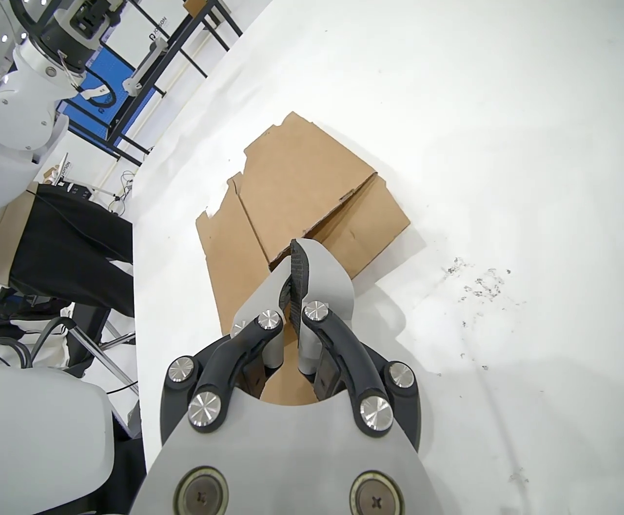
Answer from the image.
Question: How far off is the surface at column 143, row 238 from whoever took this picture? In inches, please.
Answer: Maybe 14.4 inches.

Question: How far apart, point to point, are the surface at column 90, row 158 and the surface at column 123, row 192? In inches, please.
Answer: Roughly 41.3 inches.

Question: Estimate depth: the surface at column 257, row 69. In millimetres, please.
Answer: The depth is 335 millimetres.

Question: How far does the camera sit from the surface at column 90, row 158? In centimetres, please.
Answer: Looks like 295.4 centimetres.

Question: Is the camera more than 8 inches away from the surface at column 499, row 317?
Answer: nope

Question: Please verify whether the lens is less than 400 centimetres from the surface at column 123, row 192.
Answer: yep

